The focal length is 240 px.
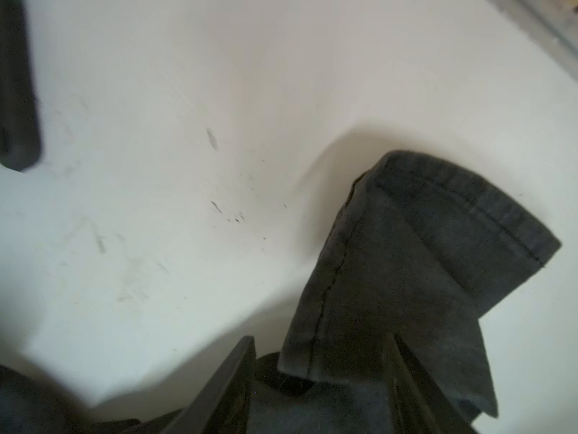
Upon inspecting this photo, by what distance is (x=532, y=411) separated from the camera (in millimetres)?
141

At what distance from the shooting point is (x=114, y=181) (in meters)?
0.194

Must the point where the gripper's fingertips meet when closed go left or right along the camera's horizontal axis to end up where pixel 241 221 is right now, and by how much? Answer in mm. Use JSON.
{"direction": "left", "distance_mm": 42}

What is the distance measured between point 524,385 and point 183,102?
11.25 inches

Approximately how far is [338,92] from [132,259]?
0.185 meters

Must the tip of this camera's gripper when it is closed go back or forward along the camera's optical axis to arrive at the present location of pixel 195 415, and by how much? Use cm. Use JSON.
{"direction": "back", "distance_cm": 3.3}

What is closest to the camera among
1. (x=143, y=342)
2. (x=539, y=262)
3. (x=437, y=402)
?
(x=437, y=402)

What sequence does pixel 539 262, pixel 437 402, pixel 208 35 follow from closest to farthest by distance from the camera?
pixel 437 402 < pixel 539 262 < pixel 208 35

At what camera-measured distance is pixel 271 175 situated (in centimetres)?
16.7

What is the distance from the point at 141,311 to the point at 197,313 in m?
0.045

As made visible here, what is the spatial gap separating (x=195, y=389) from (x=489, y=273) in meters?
0.216

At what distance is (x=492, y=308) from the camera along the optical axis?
13.7 centimetres

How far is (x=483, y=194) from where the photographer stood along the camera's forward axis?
127 millimetres

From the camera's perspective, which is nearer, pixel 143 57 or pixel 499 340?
pixel 499 340

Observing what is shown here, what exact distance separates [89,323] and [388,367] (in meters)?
0.226

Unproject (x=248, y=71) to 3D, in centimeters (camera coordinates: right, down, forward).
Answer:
(-2.6, -9.1, 16.5)

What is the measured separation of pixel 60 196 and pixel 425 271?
262 millimetres

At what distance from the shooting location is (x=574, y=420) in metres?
0.135

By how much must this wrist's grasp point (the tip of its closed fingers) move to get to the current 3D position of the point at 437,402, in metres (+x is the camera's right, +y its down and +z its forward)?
(0.028, -0.004, -0.035)

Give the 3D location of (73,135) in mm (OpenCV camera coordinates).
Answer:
(-158, -57, 198)

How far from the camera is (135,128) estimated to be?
187 mm

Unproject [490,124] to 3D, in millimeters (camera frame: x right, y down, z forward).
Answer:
(122, -53, 134)

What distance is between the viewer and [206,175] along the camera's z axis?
17.7 cm

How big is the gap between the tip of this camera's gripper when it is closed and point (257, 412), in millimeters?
100

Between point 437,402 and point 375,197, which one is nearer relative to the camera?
point 437,402

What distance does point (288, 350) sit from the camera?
4.30 inches

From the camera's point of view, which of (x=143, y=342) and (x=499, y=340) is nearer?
(x=499, y=340)
